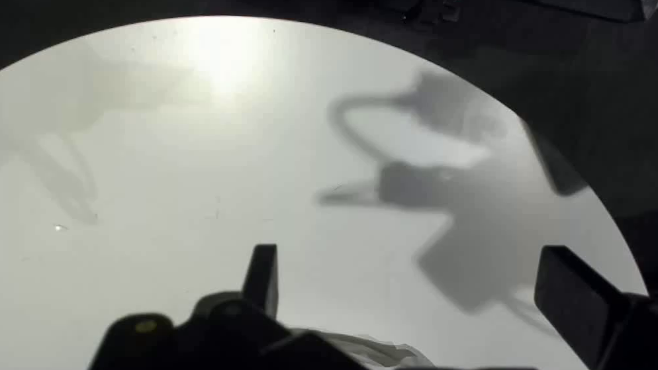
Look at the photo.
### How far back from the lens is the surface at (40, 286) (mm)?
approximately 529 millimetres

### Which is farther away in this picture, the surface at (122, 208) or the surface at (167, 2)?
the surface at (167, 2)

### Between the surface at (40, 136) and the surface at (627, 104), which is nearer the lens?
the surface at (40, 136)

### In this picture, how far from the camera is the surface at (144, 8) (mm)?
approximately 1096 millimetres

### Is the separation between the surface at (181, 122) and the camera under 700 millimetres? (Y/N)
Y

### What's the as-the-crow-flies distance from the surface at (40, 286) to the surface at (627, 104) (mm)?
approximately 1266 millimetres

